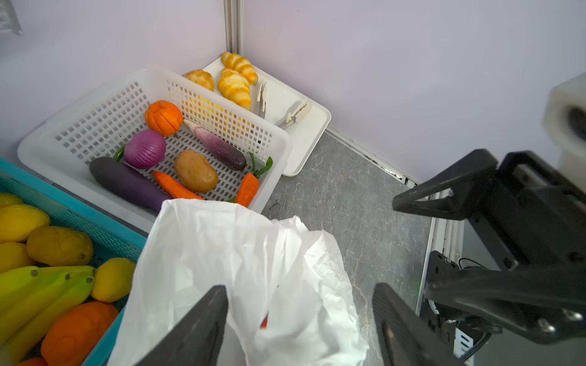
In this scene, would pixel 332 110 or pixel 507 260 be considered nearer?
pixel 507 260

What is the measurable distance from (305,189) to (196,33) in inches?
18.31

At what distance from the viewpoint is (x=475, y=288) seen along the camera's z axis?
0.391 feet

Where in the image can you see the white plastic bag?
(237, 253)

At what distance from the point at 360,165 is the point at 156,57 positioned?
21.79 inches

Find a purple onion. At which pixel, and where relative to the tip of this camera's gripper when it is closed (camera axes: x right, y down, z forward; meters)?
[145, 148], offset (-0.276, -0.105, 0.282)

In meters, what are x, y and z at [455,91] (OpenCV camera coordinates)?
(0.346, -0.182, 0.449)

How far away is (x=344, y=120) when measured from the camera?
631 millimetres

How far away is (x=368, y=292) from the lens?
0.414 m

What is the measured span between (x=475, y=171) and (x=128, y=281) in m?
0.436

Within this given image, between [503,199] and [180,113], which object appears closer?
[503,199]

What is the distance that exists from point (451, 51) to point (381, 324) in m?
0.518

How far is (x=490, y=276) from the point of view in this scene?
119mm

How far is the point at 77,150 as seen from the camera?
13.95 inches

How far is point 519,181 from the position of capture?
15.8cm

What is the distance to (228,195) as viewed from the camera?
1.411 ft

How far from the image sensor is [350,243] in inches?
17.86

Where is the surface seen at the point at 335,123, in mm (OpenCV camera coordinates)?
(123, -169, 652)

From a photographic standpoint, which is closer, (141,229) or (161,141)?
(141,229)
